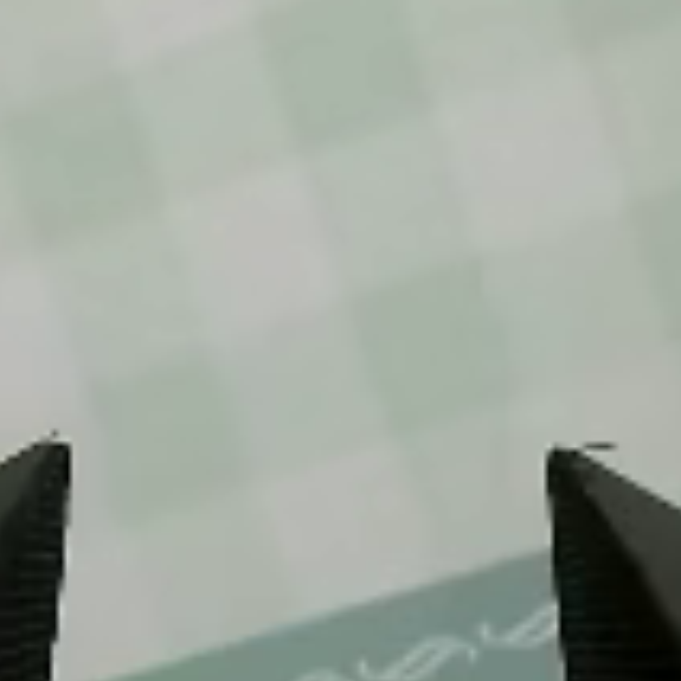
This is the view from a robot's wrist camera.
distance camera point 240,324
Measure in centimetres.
approx. 42.5 centimetres

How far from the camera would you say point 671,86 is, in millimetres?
approx. 399 millimetres

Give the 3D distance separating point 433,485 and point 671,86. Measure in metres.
approx. 0.123 metres

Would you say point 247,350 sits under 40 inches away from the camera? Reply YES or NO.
YES

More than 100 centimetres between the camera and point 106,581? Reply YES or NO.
NO

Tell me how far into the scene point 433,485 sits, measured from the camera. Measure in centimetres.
approx. 42.1 centimetres

